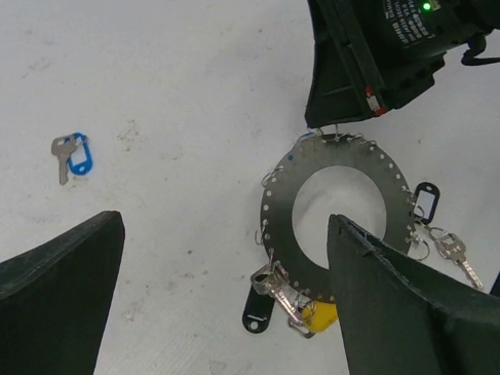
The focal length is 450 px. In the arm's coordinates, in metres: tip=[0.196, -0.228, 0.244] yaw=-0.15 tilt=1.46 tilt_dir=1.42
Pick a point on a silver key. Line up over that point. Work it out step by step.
Silver key: pixel (64, 145)
Spot straight below the gripper: (224, 354)
Gap right in the image ~ -0.162 m
Gap up in the image ~ 0.187 m
Image right, in the arm's axes = (cos(yaw), sin(yaw)) = (cos(-0.15), sin(-0.15)) = (0.989, -0.149)
Image up, in the arm's axes = (-sin(yaw), cos(yaw)) = (0.149, 0.989)
Move = gap right * image right + gap up * image up = -0.162 * (0.989, -0.149) + 0.187 * (0.149, 0.989) = (-0.132, 0.209) m
Target = tip + move = (0.196, -0.228) + (-0.132, 0.209) = (0.064, -0.019) m
Length of the move = sqrt((-0.132)**2 + 0.209**2) = 0.247 m
Lined up before moving (within 0.02 m)? 0.247 >= 0.02, so no
